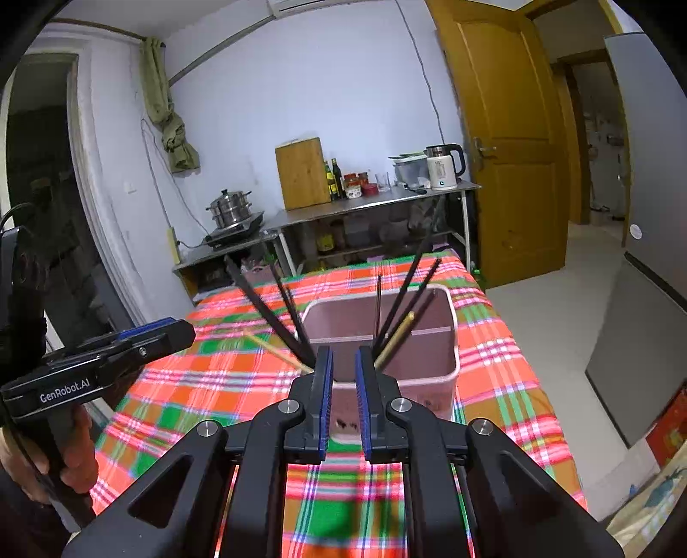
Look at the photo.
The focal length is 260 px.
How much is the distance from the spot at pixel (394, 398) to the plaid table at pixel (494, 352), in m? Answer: Estimated: 0.300 m.
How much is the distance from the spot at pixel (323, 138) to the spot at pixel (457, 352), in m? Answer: Estimated: 1.638 m.
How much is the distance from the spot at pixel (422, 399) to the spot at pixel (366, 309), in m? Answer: Estimated: 0.113 m.
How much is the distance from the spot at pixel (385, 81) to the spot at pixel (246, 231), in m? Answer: Estimated: 1.286 m.
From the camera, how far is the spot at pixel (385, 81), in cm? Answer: Looks like 128.5 cm.
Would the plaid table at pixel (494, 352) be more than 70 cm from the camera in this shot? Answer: Nope
